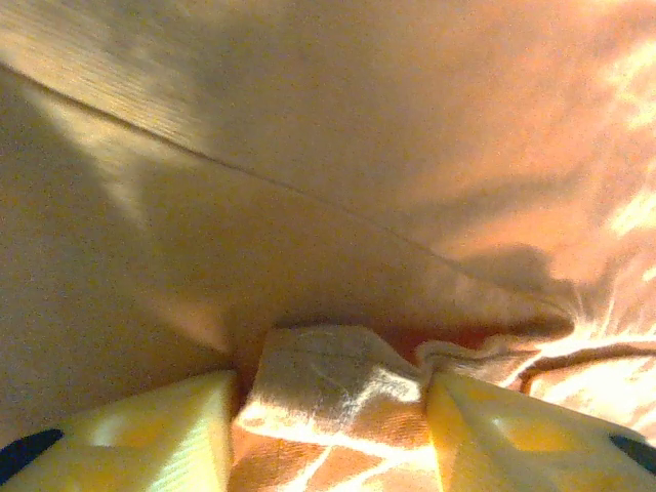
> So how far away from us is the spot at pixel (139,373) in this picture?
around 8.7 centimeters
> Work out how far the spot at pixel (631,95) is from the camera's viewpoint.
around 11.2 centimeters
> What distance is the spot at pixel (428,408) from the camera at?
around 9.4 centimeters
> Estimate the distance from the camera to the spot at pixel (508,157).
around 10.5 centimeters
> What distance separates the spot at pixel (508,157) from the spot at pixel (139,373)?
around 10.4 centimeters
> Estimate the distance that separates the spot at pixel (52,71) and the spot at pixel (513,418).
around 9.7 centimeters
